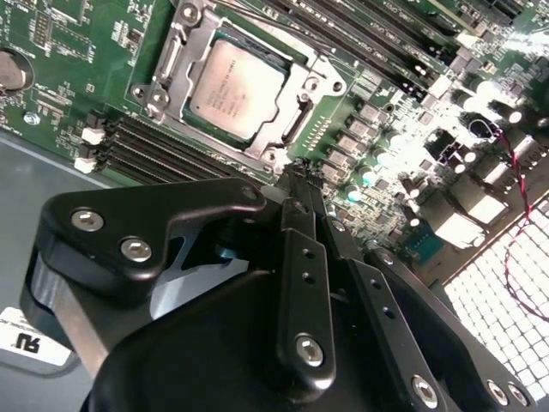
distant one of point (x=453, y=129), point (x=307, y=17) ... point (x=453, y=129)
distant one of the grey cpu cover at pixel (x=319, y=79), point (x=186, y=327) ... grey cpu cover at pixel (x=319, y=79)
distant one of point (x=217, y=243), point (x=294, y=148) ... point (x=294, y=148)
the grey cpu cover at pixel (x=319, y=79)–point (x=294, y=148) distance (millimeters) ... 43
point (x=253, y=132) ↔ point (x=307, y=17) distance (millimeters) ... 64
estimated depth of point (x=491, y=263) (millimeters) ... 185
